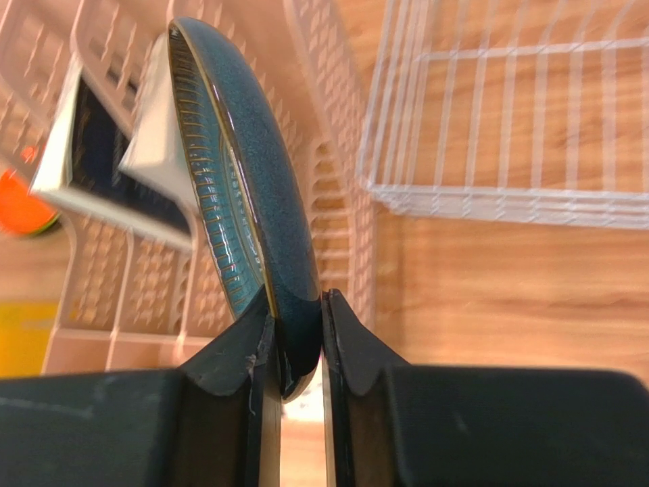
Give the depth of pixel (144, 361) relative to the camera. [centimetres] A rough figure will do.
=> 46 centimetres, roughly.
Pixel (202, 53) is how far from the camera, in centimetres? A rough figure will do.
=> Depth: 11 centimetres.
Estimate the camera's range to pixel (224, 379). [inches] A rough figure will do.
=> About 3 inches.
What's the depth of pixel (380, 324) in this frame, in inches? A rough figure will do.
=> 17 inches.
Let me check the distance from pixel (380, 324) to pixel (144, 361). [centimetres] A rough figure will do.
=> approx 26 centimetres
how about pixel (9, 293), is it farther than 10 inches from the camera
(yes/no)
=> Yes.
